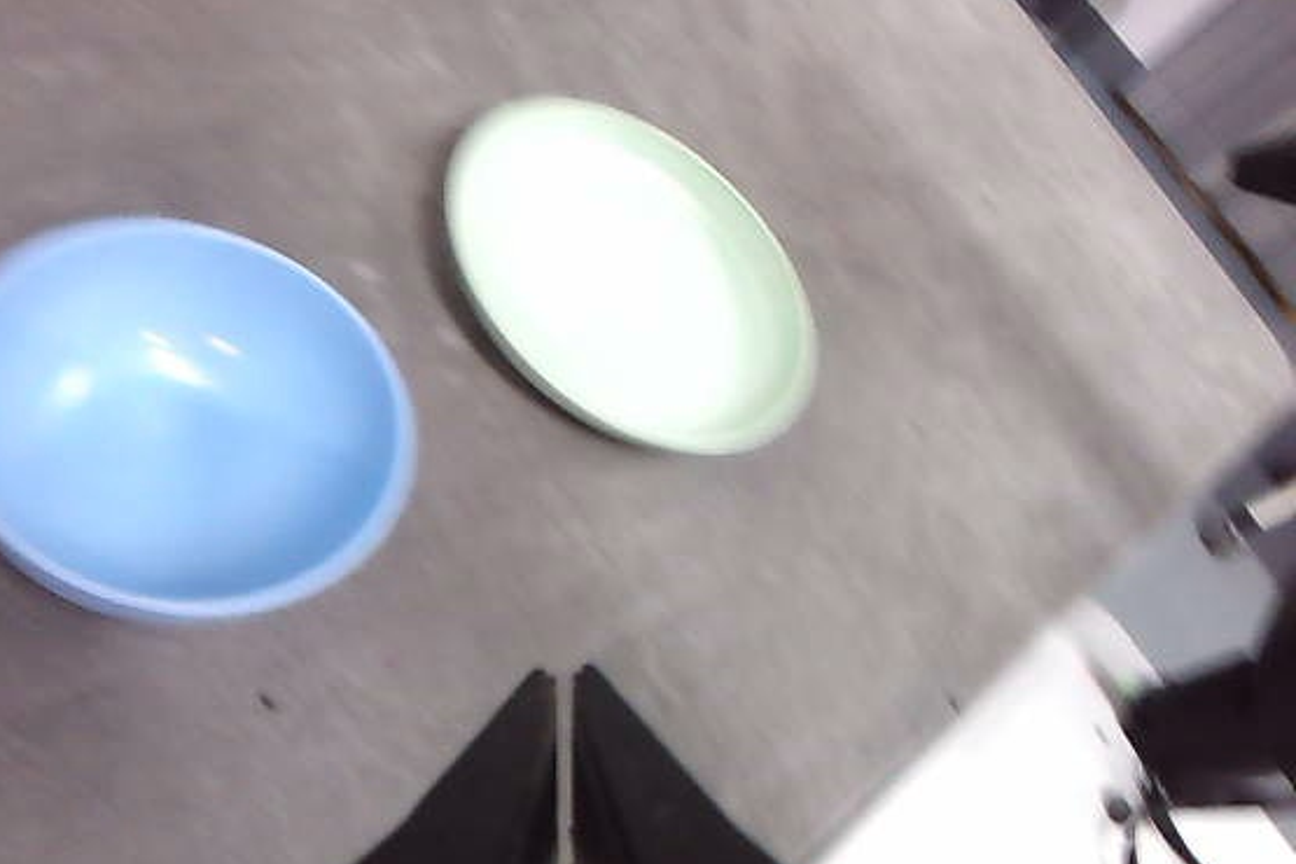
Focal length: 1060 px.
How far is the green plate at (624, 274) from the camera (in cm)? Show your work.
True size ≈ 20.1 cm
Opposite edges: (474, 126), (779, 431)
Size in pixels = sqrt((779 - 474)^2 + (431 - 126)^2) = 431 px
Depth = focal length * true size / size in pixels = 1060 * 20.1 / 431 = 49.4 cm
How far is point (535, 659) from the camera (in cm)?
40.0
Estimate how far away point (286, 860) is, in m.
0.32
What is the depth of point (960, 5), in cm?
90.8
